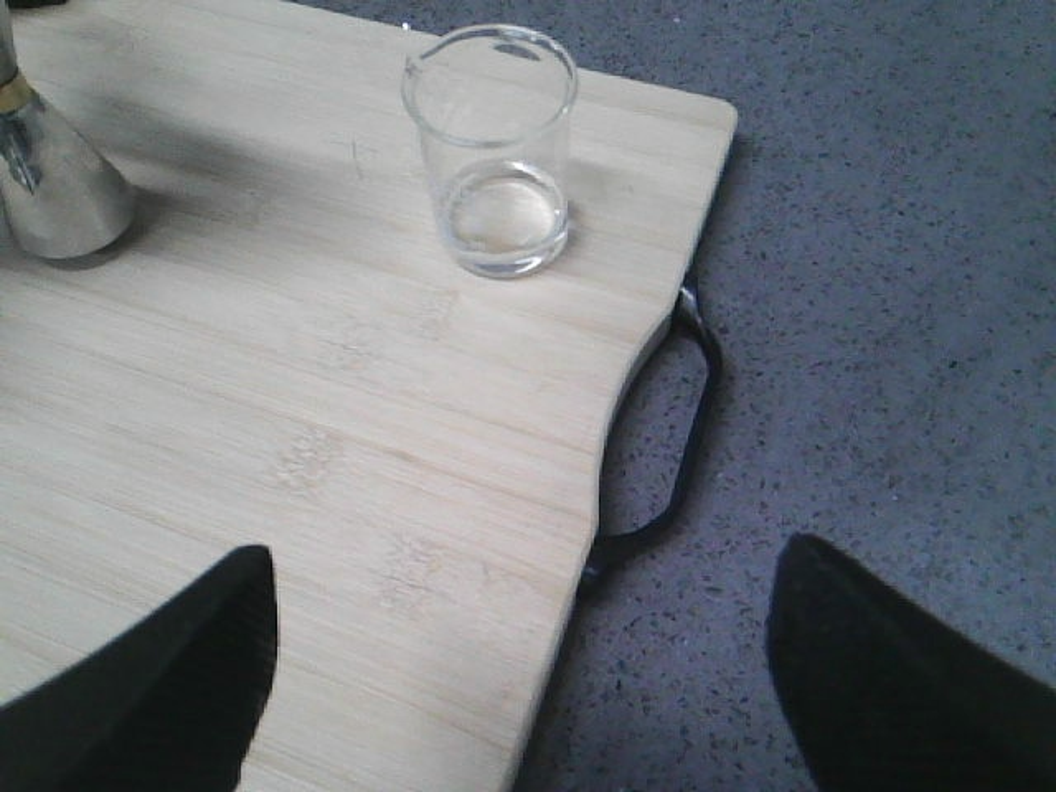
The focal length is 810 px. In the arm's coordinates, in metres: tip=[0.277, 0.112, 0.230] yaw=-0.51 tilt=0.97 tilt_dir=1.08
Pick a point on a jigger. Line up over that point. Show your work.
Jigger: pixel (68, 198)
Where the gripper would land: (558, 748)
Offset right in the image ≈ -0.147 m
Offset up in the image ≈ 0.158 m
Image right, in the arm's axes = (cos(yaw), sin(yaw)) = (cos(-0.51), sin(-0.51)) = (0.873, -0.488)
Image up, in the arm's axes = (-sin(yaw), cos(yaw)) = (0.488, 0.873)
Move = offset right · image right + offset up · image up = -0.147 · (0.873, -0.488) + 0.158 · (0.488, 0.873) = (-0.051, 0.210) m
Target = tip + move = (0.277, 0.112) + (-0.051, 0.210) = (0.226, 0.322) m
Distance to move = √((-0.051)² + 0.210²) = 0.216 m
Lined up before the move (within 0.02 m)? 0.216 ≥ 0.02, so no
